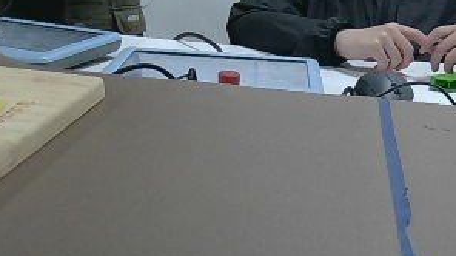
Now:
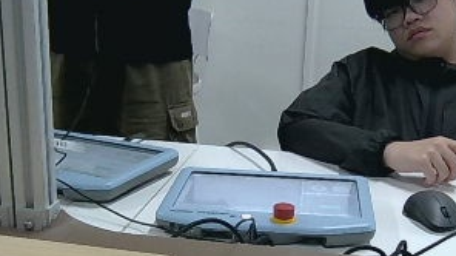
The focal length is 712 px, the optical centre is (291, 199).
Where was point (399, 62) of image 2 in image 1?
out of view
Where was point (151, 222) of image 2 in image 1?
hidden
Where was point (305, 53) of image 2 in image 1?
out of view
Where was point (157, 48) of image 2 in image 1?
out of view
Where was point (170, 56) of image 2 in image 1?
out of view
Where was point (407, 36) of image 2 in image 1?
out of view
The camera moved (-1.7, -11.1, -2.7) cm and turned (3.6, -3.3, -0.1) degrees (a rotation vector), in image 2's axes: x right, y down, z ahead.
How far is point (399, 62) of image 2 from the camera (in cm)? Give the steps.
Match in image 1: out of view, so can't triangulate
Depth ≈ 150.3 cm
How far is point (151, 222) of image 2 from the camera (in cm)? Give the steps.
Match in image 1: hidden, so can't triangulate
Depth ≈ 100.1 cm
